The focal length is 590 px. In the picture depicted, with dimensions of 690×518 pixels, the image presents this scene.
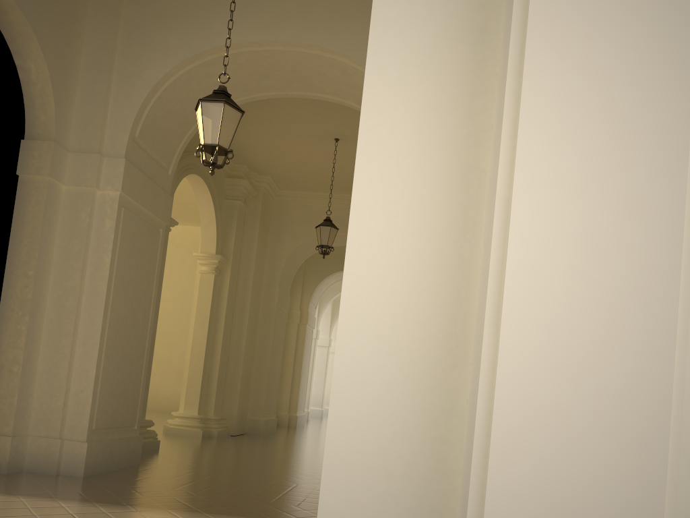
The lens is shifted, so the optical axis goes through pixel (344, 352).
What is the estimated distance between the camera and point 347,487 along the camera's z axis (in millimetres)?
2366

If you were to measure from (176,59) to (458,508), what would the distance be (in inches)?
286

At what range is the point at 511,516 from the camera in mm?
1902

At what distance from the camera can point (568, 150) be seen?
6.48 ft

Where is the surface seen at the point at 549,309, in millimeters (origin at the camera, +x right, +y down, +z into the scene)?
(673, -145, 1941)

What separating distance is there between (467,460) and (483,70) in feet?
5.21

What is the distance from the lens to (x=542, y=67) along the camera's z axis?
201 cm

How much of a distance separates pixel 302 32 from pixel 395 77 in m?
5.67

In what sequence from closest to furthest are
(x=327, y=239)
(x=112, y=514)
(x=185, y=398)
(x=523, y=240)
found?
(x=523, y=240) → (x=112, y=514) → (x=327, y=239) → (x=185, y=398)

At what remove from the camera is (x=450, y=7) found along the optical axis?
2474 mm

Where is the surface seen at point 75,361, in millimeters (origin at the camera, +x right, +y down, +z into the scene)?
(-3359, 107, 7346)

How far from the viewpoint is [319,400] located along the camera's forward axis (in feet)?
95.7

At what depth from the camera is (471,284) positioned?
2.37 m

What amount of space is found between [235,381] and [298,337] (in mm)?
5763

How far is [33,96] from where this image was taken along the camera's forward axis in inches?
280

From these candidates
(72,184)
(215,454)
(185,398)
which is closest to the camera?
(72,184)

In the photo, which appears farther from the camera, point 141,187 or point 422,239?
point 141,187

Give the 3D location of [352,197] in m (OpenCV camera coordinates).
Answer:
(0.03, -0.65, 2.46)

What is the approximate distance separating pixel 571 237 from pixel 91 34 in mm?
7835

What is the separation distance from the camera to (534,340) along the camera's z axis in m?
1.94

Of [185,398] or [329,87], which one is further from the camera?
[185,398]

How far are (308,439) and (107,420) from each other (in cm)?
876
